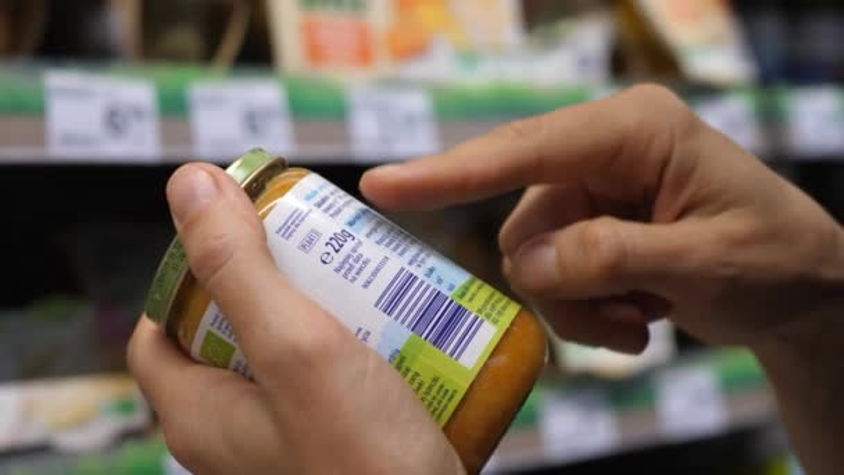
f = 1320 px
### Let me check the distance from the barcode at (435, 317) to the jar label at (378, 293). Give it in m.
Around 0.017 m.

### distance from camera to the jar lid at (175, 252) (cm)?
Around 36.0 cm.

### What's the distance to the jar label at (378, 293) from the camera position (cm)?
Around 35.3 cm.

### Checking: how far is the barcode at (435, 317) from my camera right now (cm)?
Around 35.8 cm.

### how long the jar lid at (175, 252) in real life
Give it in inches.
Around 2.2 in.

